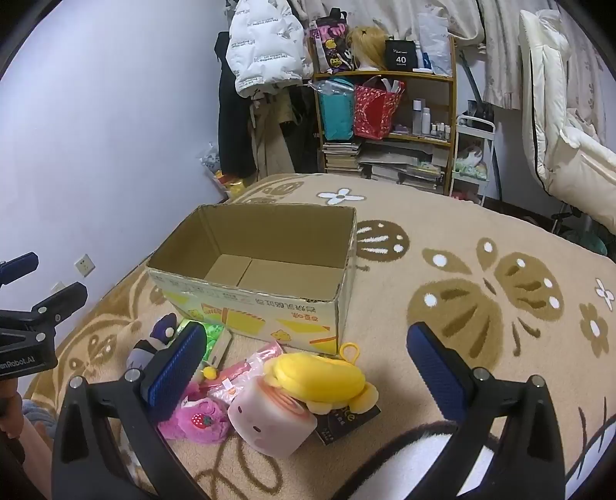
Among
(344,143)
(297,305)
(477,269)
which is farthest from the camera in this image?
(344,143)

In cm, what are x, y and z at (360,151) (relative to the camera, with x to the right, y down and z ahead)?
(28.4, -56.2, 118.0)

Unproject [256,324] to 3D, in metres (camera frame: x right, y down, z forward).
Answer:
(-0.058, 0.079, 0.258)

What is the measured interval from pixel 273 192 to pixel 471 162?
95.0 cm

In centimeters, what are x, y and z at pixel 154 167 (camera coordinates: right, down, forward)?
(-80.4, -46.0, 100.2)

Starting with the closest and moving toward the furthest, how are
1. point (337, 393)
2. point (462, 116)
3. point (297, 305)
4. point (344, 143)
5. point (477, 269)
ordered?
1. point (337, 393)
2. point (297, 305)
3. point (477, 269)
4. point (462, 116)
5. point (344, 143)

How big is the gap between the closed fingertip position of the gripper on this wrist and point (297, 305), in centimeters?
7.8

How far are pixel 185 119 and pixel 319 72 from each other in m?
0.760

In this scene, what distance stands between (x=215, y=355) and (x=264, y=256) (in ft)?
0.622

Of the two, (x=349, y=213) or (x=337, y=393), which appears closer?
(x=337, y=393)

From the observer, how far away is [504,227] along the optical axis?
0.397 metres

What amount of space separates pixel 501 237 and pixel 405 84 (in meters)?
0.854

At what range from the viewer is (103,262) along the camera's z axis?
0.879 metres

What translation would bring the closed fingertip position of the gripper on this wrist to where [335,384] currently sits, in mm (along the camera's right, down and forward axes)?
(22, 70, 46)

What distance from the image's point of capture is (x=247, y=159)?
1176 millimetres

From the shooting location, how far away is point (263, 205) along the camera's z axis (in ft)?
1.058

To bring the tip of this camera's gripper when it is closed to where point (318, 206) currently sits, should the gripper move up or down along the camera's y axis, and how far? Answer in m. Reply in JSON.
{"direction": "up", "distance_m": 0.099}

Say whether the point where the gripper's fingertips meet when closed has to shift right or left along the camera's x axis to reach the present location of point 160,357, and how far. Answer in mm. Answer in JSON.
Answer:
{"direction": "left", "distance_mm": 55}

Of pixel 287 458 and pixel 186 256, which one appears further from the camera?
pixel 186 256

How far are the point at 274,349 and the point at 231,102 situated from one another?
118.1 centimetres

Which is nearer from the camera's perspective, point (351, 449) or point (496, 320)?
point (351, 449)

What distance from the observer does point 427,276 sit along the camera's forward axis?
1.086 feet

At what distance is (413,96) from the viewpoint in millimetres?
953

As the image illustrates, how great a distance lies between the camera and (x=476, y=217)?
43.3 cm

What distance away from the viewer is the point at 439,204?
1.605ft

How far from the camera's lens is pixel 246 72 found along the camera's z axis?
2.361 feet

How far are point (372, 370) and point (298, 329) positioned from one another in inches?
4.01
